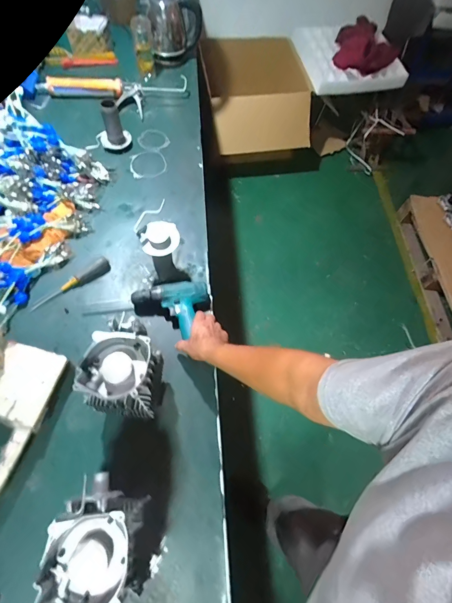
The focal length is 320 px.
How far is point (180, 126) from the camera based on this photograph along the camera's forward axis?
4.044 feet

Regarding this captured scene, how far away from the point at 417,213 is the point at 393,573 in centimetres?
203.7

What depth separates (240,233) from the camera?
198.5 centimetres

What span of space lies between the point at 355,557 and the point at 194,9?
1.677 m

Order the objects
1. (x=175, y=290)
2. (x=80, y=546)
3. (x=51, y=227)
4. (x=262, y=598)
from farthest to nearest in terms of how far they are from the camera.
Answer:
(x=262, y=598), (x=51, y=227), (x=175, y=290), (x=80, y=546)

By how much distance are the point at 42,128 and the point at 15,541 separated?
99.8 cm

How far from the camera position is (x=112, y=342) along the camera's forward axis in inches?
22.33

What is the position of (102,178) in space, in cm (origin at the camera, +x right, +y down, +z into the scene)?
(-38.0, -37.7, 98.7)

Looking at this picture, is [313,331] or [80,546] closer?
[80,546]

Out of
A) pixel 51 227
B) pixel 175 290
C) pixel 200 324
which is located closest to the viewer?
pixel 200 324

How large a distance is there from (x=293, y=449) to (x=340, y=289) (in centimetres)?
85.7

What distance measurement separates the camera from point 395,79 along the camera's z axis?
1.983m

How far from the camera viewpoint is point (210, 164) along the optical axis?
78.34 inches

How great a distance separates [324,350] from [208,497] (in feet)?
3.506

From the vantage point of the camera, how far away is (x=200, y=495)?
639 millimetres

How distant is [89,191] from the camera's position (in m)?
0.939

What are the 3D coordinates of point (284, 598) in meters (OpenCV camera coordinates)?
(0.201, 1.012, 1.094)

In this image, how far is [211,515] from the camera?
0.624 metres

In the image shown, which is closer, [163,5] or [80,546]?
[80,546]

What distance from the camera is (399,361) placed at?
297 mm

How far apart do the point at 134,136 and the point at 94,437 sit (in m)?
0.982

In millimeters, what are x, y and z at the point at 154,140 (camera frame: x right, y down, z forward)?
(-249, -559, 1114)

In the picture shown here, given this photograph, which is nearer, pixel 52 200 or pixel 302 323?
pixel 52 200
